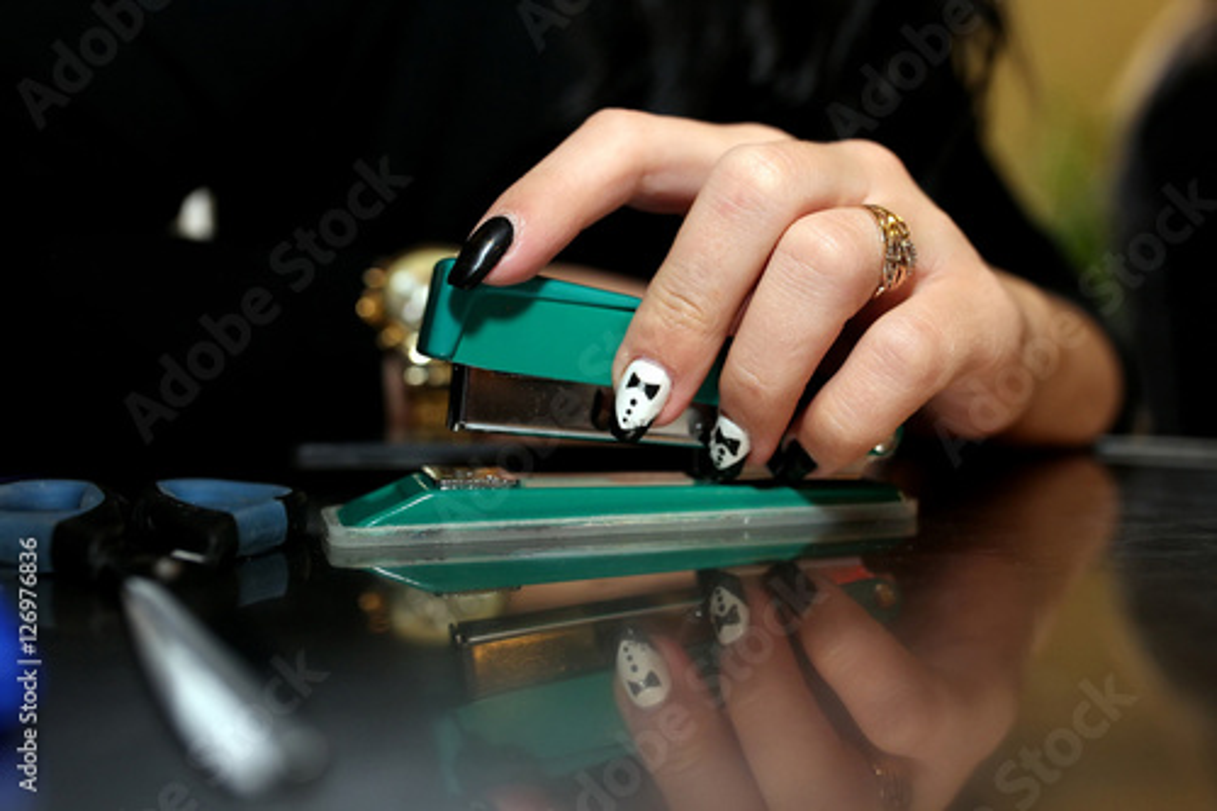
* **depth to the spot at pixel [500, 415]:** 26.9 cm
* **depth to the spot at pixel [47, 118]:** 38.9 cm
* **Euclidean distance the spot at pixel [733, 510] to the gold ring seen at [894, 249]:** 7.0 cm
